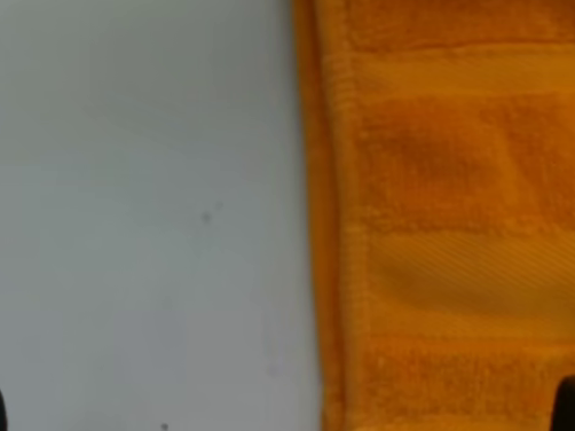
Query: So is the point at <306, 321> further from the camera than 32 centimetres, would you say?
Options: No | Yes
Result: No
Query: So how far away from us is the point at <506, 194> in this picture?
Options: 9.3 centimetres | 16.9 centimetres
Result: 16.9 centimetres
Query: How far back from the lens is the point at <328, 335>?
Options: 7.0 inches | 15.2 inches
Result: 7.0 inches
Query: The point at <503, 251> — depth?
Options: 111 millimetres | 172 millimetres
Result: 172 millimetres
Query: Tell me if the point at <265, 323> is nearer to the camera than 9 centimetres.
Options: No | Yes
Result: No
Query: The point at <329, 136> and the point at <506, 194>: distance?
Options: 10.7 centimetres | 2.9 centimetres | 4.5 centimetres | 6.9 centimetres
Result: 4.5 centimetres
